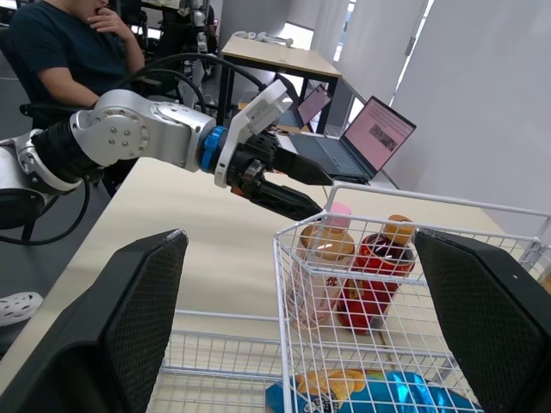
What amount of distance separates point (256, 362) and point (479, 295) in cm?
31.4

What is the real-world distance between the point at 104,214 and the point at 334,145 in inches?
36.52

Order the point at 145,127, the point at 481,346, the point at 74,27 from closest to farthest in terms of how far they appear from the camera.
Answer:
the point at 481,346 → the point at 145,127 → the point at 74,27

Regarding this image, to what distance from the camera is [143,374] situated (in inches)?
2.74

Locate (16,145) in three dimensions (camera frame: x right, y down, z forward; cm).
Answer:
(-24.7, -5.9, 31.5)

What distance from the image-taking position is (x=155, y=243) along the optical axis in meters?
0.080

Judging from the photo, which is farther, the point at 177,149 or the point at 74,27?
the point at 74,27

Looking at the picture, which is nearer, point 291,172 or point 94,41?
point 291,172

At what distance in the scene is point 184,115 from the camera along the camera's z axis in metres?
0.322

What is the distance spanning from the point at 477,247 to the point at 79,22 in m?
1.345

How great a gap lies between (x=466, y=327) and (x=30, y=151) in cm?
36.7

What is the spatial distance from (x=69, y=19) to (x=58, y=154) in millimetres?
1014

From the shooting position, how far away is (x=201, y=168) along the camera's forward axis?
33.4 cm

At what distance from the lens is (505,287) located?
0.065 meters

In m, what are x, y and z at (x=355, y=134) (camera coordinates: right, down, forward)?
(0.289, -0.273, 1.247)

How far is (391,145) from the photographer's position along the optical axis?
3.543 ft

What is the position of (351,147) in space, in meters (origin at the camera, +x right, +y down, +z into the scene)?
(0.275, -0.224, 1.243)

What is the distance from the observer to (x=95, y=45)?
111.7 centimetres

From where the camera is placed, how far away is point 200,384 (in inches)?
12.54

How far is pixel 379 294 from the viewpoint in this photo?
0.372 metres

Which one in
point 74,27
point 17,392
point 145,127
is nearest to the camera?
point 17,392

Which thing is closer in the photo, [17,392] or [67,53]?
[17,392]

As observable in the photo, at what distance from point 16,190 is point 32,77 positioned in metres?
0.954
